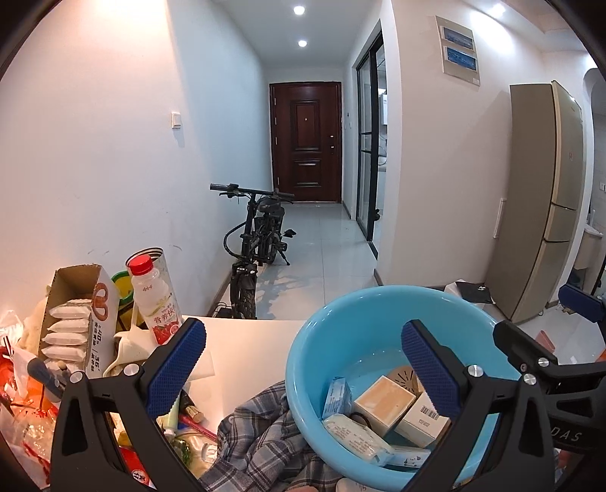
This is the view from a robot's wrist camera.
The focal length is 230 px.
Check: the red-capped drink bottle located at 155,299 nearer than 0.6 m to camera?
yes
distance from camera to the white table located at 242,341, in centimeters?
around 40.5 cm
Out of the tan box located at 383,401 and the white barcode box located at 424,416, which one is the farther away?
the tan box
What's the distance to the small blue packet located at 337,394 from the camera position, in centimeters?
around 24.8 cm
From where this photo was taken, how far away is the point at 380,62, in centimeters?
around 170.7 cm
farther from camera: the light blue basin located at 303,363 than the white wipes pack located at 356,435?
yes
